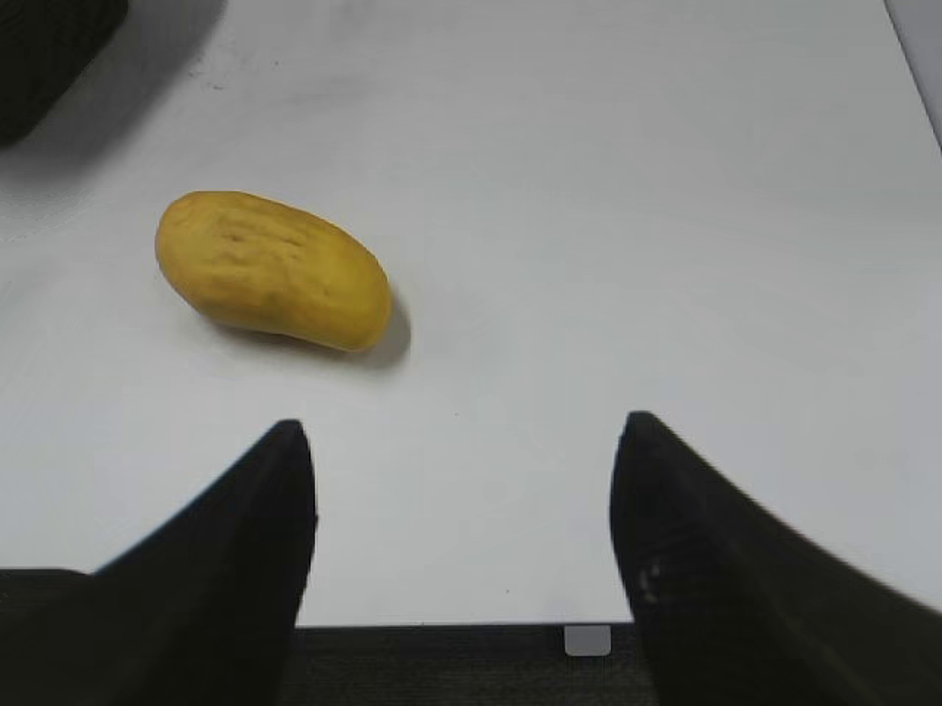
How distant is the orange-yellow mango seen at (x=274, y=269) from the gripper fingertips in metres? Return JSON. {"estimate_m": 0.211}
